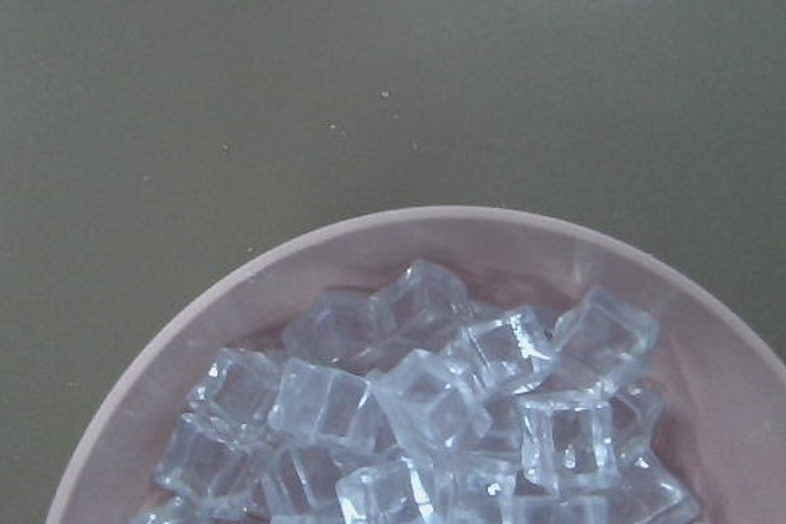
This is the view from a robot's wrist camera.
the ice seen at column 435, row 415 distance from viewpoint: 0.21 metres
